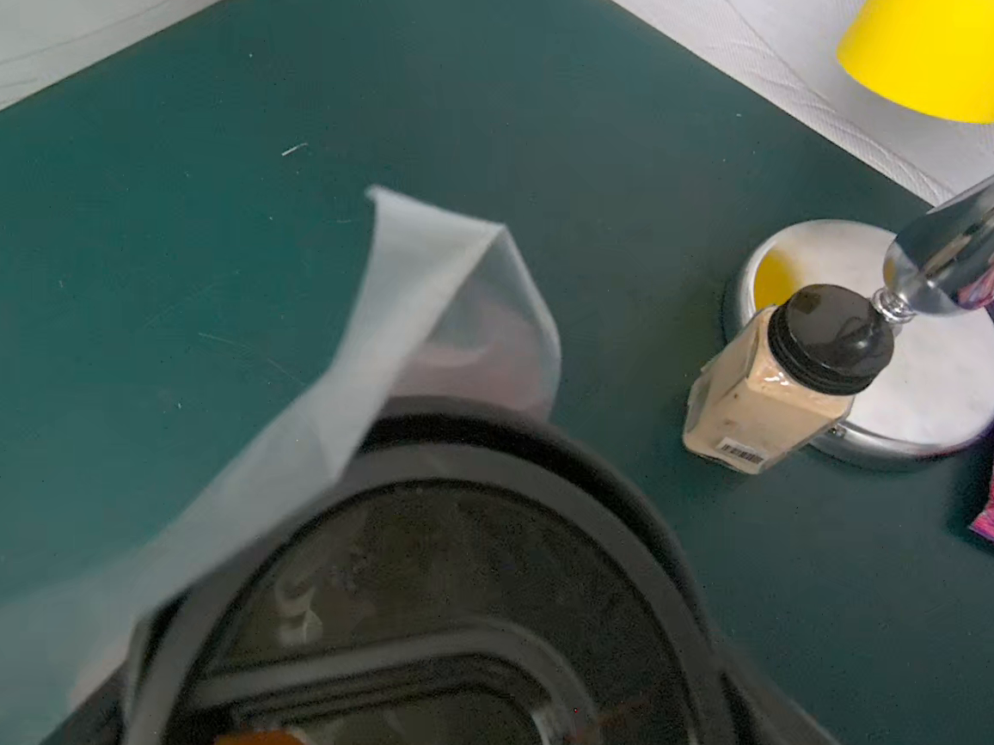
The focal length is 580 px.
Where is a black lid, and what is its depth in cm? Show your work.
Position in the image: (826, 337)
Endpoints: (790, 376), (871, 304)
Span in the image = √((871 - 790)² + (376 - 304)²) = 108 px
Actual span ≈ 4.3 cm
Distance = focal length · actual span / span in the image = 580 · 4.3 / 108 = 23.1 cm
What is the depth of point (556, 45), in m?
0.481
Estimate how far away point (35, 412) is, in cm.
32.3
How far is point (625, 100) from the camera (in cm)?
45.3
